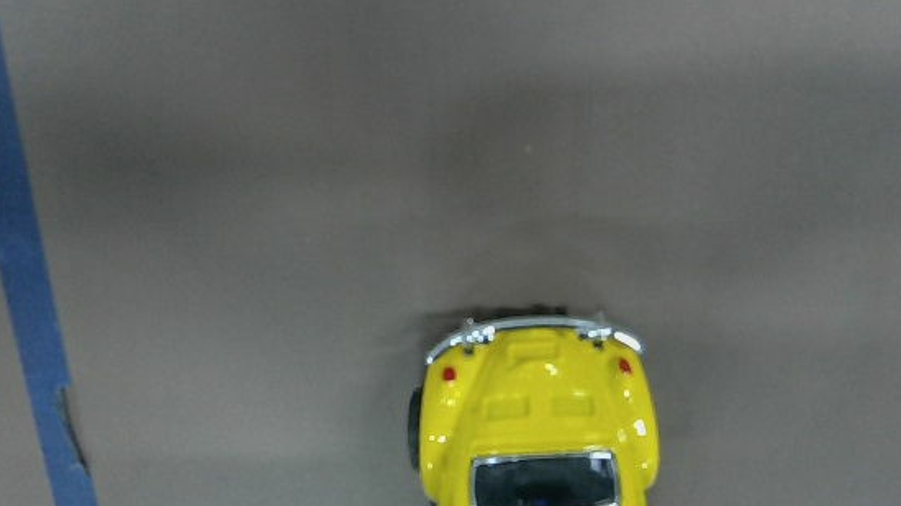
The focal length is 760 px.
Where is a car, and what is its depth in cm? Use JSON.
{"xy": [533, 467], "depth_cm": 13.4}
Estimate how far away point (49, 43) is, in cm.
13.7
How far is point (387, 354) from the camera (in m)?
0.16
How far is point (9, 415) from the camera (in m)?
0.17
